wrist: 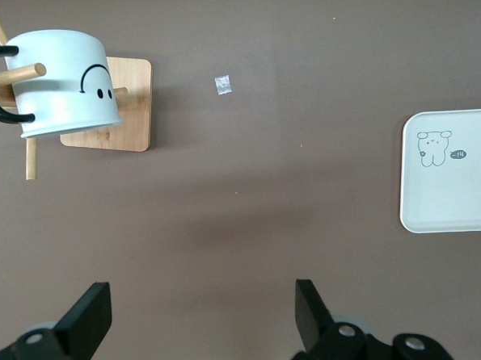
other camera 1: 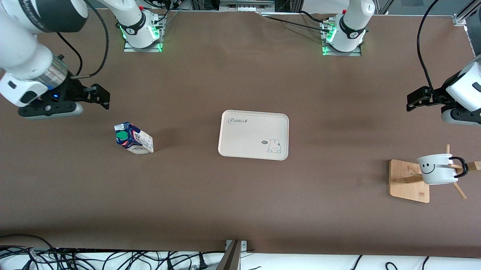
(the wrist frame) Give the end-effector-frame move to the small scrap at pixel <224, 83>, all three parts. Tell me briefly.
0.9 cm to the right, 17.8 cm up and 39.8 cm forward in the hand's frame.
